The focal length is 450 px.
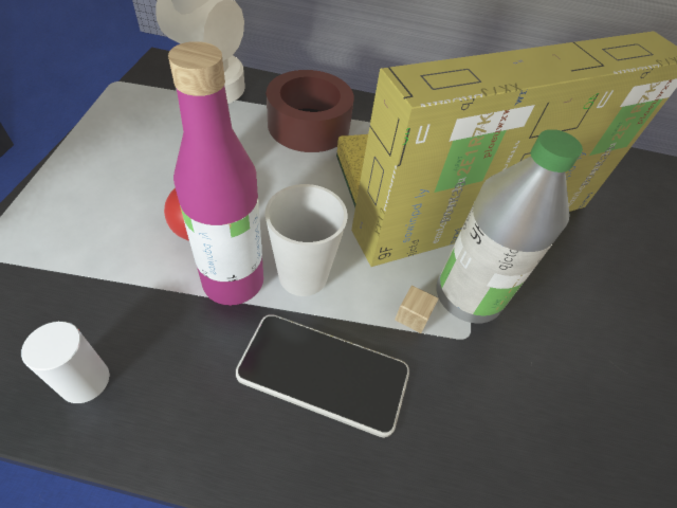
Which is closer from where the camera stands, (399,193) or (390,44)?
(399,193)

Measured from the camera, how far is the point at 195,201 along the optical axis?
0.315 meters

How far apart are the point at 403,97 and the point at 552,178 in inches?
4.71

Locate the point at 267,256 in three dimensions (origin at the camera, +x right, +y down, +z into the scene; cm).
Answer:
(-7.4, 0.3, 46.2)

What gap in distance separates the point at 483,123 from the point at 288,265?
199 millimetres

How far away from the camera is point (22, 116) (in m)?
1.610

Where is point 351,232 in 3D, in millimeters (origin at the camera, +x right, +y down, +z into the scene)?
(15, -24, 493)

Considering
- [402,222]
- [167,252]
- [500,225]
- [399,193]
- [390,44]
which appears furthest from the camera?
[390,44]

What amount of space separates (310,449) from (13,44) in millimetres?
2277

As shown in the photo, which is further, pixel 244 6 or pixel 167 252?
pixel 244 6

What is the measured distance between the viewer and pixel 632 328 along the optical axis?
1.477ft

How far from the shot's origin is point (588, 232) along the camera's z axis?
0.527 meters

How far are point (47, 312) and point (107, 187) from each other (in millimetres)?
160

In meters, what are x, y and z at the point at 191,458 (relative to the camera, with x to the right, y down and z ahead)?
(-0.112, 0.156, 0.341)

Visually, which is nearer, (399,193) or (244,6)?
(399,193)

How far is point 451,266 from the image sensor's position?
1.362 feet

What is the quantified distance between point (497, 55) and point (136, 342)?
15.47 inches

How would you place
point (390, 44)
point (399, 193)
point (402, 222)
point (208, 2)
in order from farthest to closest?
1. point (390, 44)
2. point (208, 2)
3. point (402, 222)
4. point (399, 193)

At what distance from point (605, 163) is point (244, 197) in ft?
1.297

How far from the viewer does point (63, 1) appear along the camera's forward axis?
2134 mm

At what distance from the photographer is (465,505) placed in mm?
339

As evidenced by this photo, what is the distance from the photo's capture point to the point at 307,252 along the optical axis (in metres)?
0.367

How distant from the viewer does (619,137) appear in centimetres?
45.3
